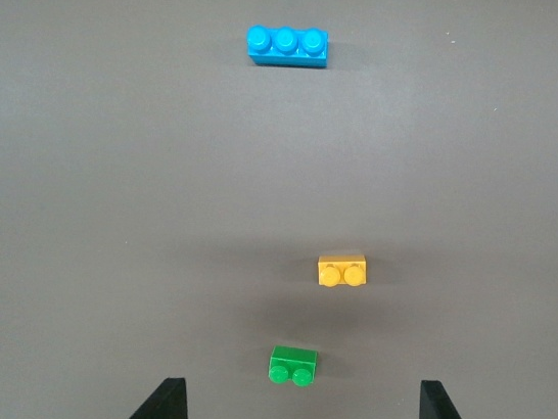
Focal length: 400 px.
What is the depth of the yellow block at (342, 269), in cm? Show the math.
True size ≈ 6.1 cm
Edge pixels: (318, 271), (365, 269)
Apparent size = √((365 - 318)² + (271 - 269)²) = 47 px
Distance from the camera = focal length × true size / apparent size = 400 × 6.1 / 47 = 51.9 cm
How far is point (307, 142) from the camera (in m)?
0.52
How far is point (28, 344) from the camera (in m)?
0.58
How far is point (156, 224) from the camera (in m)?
0.54
